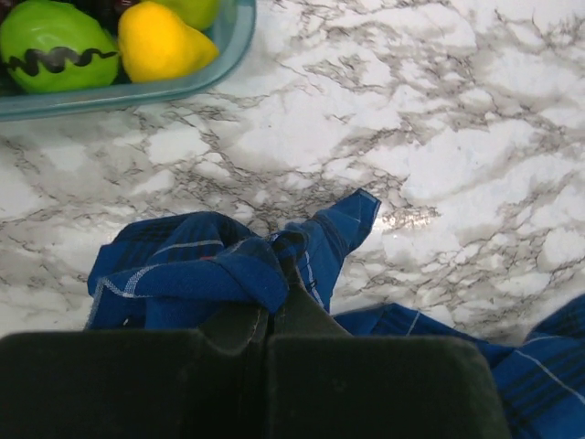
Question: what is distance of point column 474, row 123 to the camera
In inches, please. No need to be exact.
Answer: Roughly 17 inches.

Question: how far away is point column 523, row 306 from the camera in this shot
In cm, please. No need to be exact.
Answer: Roughly 42 centimeters.

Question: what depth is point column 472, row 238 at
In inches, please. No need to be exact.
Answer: Roughly 16 inches.

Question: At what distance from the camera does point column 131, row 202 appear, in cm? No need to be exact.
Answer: Roughly 34 centimeters.

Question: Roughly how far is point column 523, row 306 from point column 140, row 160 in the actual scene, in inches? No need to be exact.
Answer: Roughly 18 inches.

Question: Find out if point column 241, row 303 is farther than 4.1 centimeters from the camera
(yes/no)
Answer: Yes.

